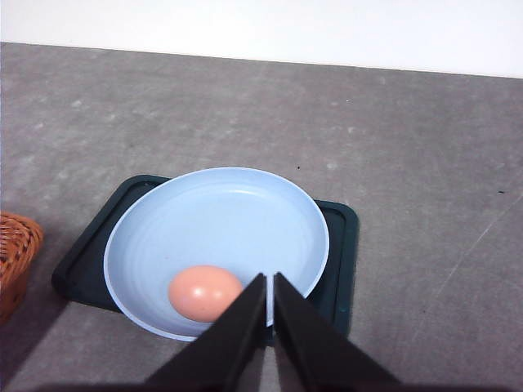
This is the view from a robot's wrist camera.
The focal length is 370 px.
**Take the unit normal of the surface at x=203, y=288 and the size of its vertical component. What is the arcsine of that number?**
About 78 deg

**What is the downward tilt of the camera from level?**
About 44 deg

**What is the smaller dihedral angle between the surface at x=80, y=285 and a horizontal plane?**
About 9 deg

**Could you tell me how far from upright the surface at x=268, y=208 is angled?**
About 74 deg

